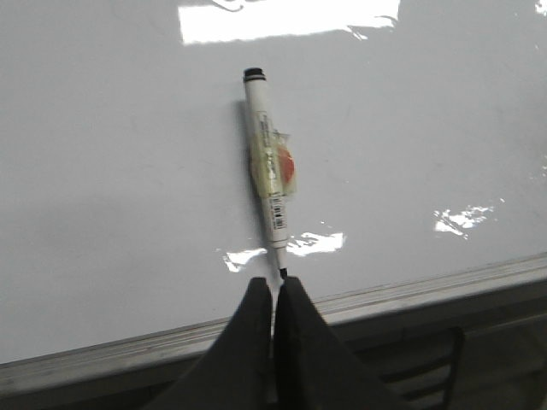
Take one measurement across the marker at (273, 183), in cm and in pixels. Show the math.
Real size ≈ 13.3 cm
Opposite edges: (264, 75), (281, 276)
Size in pixels = √((281 − 264)² + (276 − 75)²) = 202 px
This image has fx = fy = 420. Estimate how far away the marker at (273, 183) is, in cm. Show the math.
Distance from the camera = focal length × real size / size in pixels = 420 × 13.3 / 202 = 27.7 cm
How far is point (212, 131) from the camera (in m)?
0.290
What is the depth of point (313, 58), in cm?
31.0
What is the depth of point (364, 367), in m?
0.074
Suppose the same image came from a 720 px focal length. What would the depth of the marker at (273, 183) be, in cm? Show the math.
Distance from the camera = focal length × real size / size in pixels = 720 × 13.3 / 202 = 47.4 cm
